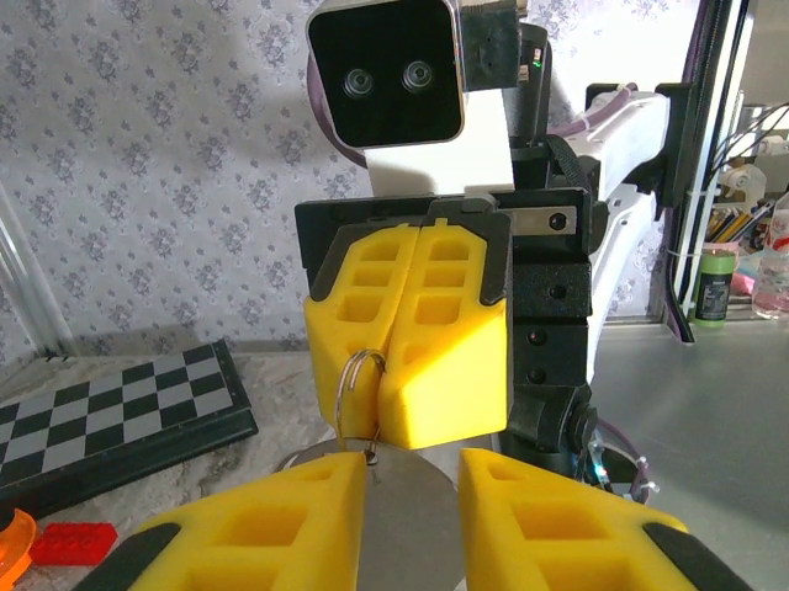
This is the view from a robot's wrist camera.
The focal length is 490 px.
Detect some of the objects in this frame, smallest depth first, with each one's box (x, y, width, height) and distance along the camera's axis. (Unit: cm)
- orange plastic object: [378, 219, 131, 230]; 10.2 cm
- orange plastic object: [305, 227, 114, 211]; 12.2 cm
- red plastic brick: [30, 523, 87, 42]; 44.8 cm
- black and white checkerboard: [0, 342, 256, 175]; 52.9 cm

